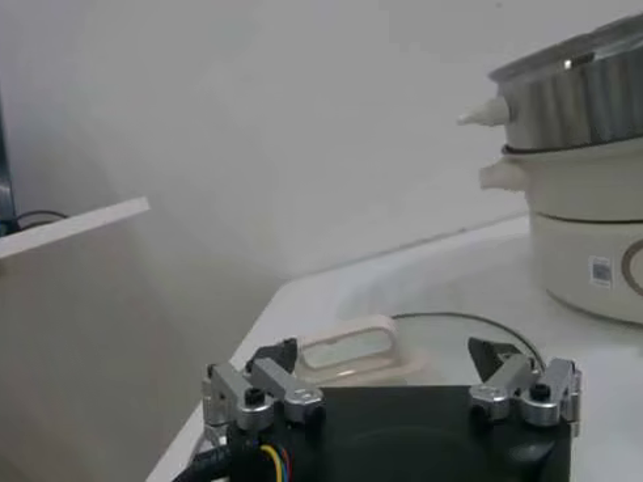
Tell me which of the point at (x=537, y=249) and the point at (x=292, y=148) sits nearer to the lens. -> The point at (x=537, y=249), I think.
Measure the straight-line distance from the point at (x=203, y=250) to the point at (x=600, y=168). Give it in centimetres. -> roughly 70.3 centimeters
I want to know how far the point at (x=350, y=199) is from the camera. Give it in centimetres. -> About 76.2 centimeters from the camera.
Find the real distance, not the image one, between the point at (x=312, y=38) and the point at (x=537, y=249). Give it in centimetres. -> About 50.7 centimeters apart.
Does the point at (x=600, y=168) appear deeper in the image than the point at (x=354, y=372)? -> No
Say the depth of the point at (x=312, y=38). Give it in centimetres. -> It's 70.4 centimeters away.
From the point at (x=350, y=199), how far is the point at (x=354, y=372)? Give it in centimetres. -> I get 44.6 centimeters.
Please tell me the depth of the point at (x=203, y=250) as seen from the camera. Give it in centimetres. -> About 84.8 centimeters from the camera.
